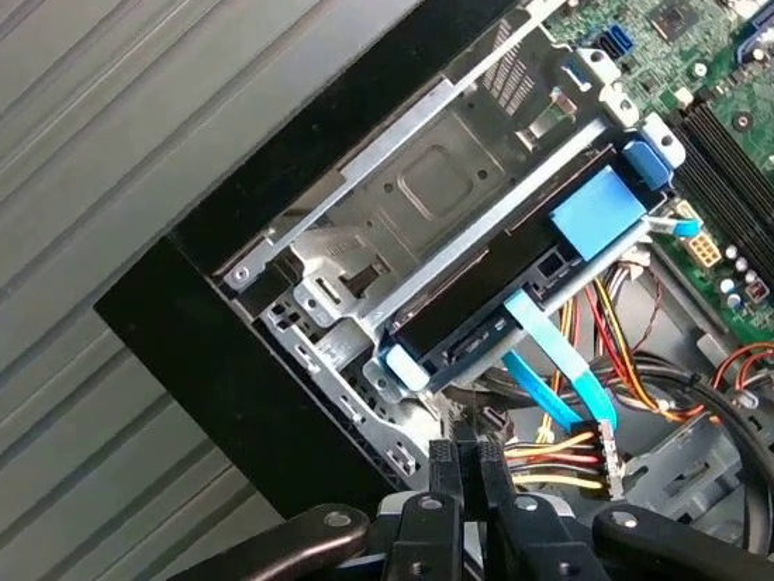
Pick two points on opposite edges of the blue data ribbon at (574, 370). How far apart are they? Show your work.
Real size ~ 5.3 cm
Edge pixels: (513, 294), (616, 422)
Size in the image = sqrt((616 - 513)**2 + (422 - 294)**2) = 164 px
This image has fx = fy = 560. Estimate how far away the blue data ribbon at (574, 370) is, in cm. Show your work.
Distance from the camera = focal length * real size / size in the image = 560 * 5.3 / 164 = 18.1 cm
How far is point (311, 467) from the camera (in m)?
0.18
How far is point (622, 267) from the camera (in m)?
0.32
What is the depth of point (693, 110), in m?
0.31
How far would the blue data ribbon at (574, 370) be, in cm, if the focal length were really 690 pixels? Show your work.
Distance from the camera = focal length * real size / size in the image = 690 * 5.3 / 164 = 22.3 cm
